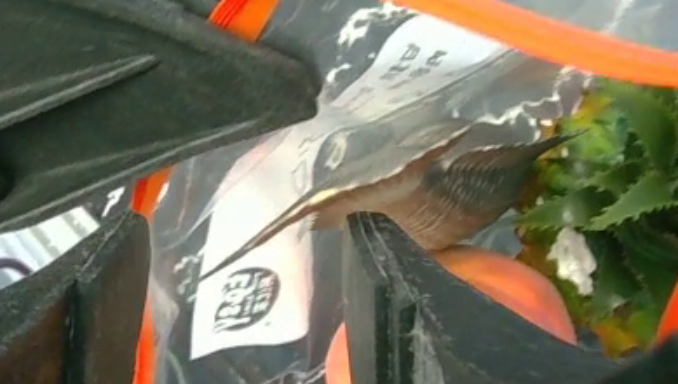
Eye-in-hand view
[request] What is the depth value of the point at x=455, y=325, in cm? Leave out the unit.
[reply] 8.9
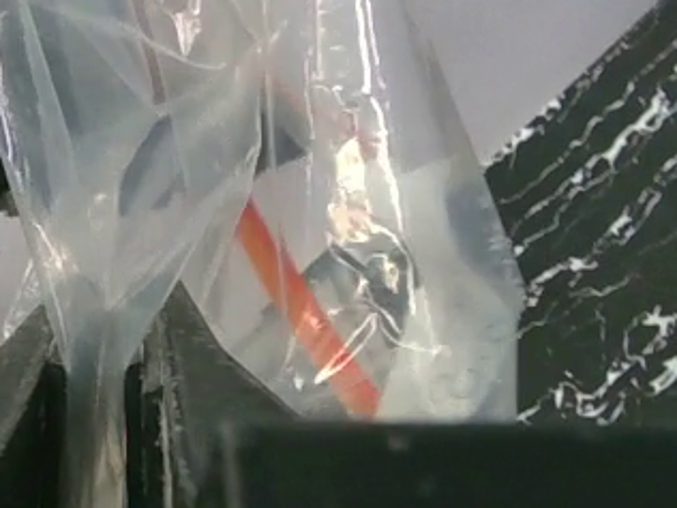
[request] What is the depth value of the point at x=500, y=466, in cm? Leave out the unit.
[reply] 3.7
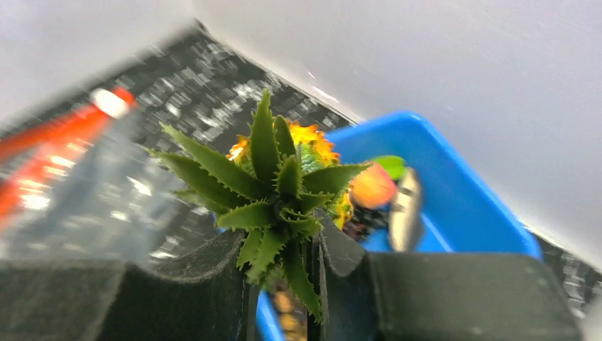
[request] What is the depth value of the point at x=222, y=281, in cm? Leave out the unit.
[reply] 7.0
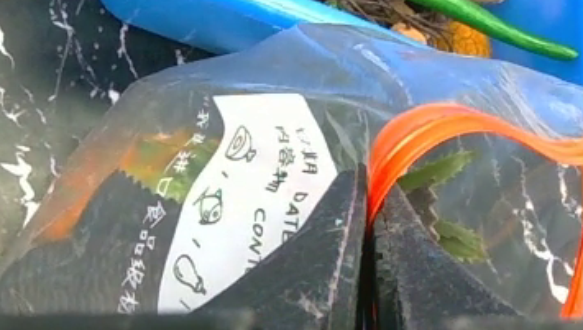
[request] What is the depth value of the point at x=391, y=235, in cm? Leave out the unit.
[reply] 10.8
